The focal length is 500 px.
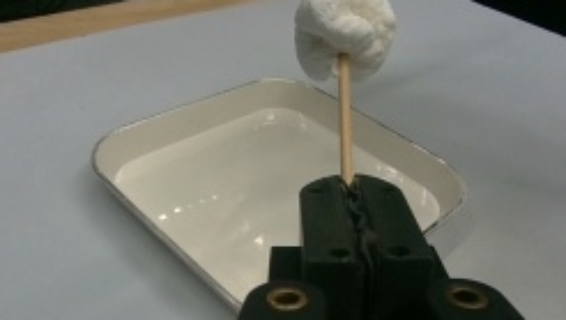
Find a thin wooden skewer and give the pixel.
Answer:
(346, 120)

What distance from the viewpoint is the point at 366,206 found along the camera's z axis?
95 millimetres

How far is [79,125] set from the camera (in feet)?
0.98

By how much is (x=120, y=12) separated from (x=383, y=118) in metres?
0.28

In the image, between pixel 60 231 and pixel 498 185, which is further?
pixel 498 185

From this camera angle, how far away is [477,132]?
341 millimetres

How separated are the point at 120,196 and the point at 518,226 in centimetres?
20.6

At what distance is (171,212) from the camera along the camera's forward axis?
9.65 inches

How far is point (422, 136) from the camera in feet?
1.08

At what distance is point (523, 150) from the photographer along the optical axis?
329 millimetres

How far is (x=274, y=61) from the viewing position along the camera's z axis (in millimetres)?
397

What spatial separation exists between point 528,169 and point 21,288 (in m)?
0.29

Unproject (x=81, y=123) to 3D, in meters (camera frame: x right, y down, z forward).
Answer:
(-0.119, -0.021, 0.302)

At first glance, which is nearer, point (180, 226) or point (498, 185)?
point (180, 226)

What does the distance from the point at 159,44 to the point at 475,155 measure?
0.25 m

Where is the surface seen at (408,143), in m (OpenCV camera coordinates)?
(0.072, -0.009, 0.285)

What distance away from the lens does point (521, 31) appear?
1.677 ft

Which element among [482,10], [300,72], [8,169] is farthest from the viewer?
[482,10]
